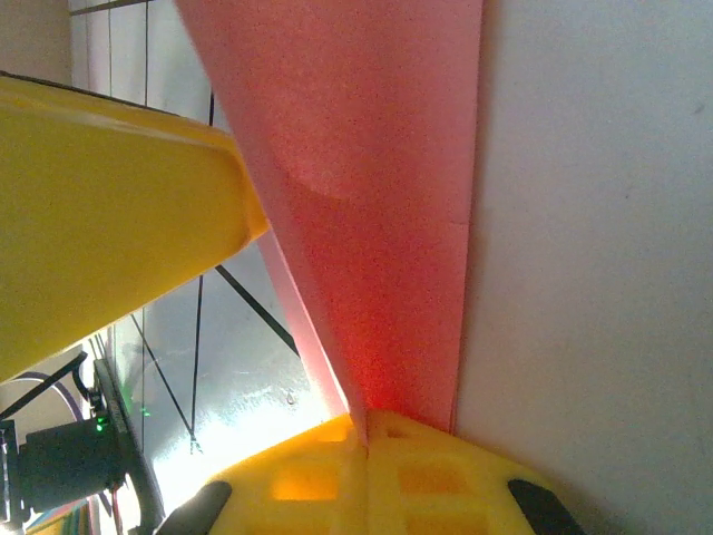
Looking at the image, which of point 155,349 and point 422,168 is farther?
point 155,349

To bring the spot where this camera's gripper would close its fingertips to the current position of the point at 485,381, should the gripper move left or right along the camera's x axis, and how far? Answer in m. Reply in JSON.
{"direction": "right", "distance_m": 0.021}

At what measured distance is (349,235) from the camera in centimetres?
8.5

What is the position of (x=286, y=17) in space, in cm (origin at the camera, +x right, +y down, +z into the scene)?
(-1.2, -4.5, 7.8)

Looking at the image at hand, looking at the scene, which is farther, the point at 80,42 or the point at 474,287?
the point at 80,42

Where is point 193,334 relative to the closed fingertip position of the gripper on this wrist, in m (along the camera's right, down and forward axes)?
(-0.079, -0.005, 0.113)

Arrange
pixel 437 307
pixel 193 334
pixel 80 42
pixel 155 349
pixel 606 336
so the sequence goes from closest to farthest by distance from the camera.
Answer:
pixel 606 336 → pixel 437 307 → pixel 193 334 → pixel 155 349 → pixel 80 42

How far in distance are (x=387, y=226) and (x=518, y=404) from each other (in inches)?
1.51

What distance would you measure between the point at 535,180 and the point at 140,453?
14.31 inches

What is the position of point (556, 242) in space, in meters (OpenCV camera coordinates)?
(0.030, -0.004, 0.065)

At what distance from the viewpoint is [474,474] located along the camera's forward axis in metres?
0.066

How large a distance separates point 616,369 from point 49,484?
1.341 ft

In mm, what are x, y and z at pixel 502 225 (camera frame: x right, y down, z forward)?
(24, -8, 72)

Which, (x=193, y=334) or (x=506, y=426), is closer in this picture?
(x=506, y=426)

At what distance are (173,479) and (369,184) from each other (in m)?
0.255

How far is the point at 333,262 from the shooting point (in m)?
0.086

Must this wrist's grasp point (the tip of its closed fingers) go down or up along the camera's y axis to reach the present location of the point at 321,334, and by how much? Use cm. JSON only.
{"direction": "up", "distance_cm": 2.2}

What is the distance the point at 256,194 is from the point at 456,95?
0.037 m

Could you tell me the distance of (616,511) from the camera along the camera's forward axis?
0.062 metres

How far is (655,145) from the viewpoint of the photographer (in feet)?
0.178

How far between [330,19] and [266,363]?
10.6 centimetres

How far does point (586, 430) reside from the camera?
0.064 m

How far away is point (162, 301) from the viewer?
0.812 feet

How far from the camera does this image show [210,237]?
0.061 metres

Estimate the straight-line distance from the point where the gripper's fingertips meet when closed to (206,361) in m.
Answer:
0.123

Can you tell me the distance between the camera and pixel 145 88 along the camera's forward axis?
0.786 ft

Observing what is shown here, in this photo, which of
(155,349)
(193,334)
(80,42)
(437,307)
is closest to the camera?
(437,307)
